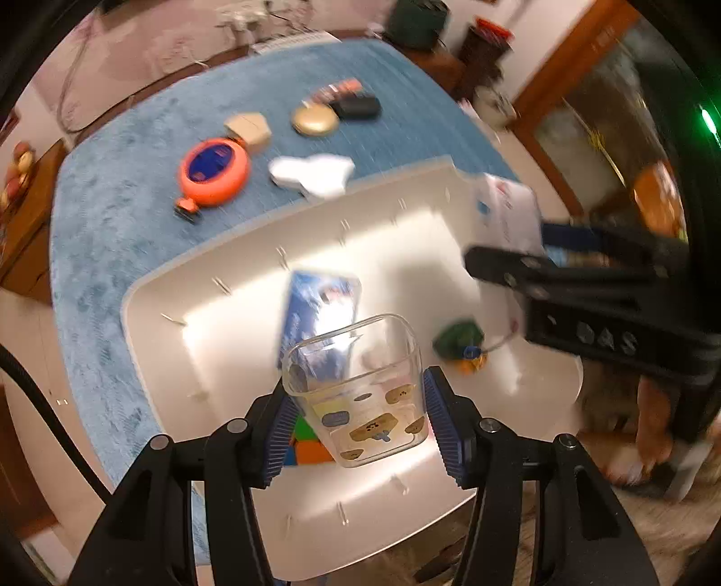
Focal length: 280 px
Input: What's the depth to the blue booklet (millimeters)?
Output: roughly 211 millimeters
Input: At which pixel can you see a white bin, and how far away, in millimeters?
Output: (158, 343), 169 millimeters
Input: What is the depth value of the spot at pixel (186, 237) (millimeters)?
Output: roughly 235 millimeters
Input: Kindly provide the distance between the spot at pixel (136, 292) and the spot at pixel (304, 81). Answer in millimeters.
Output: roughly 360 millimeters
